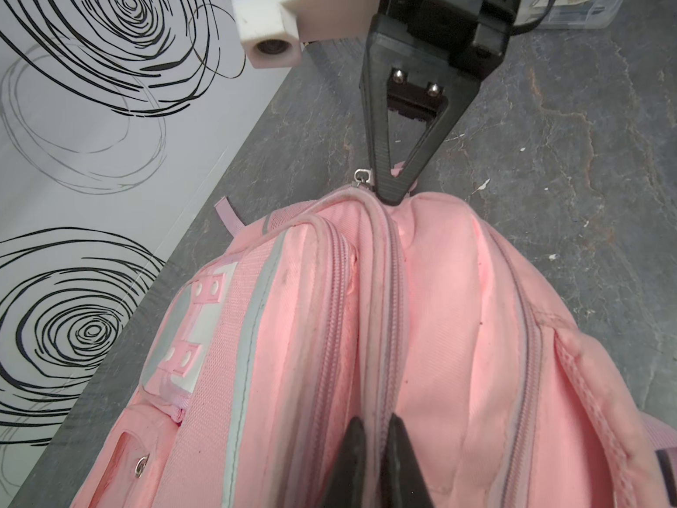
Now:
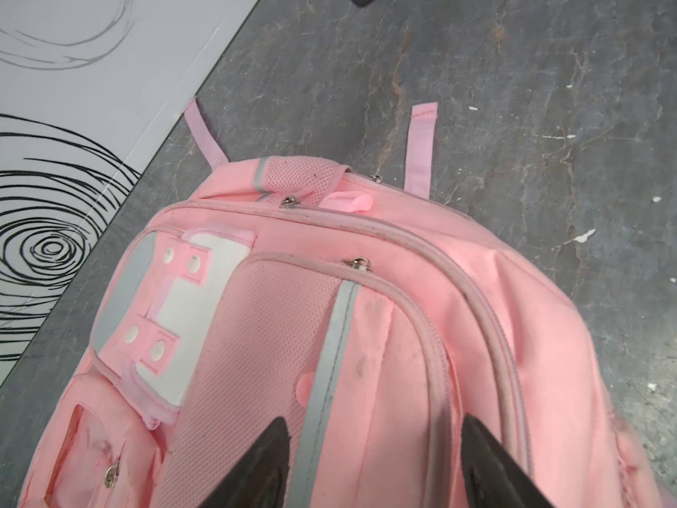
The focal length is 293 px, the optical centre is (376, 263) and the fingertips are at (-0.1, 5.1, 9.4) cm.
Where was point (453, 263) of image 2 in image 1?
[362, 192]
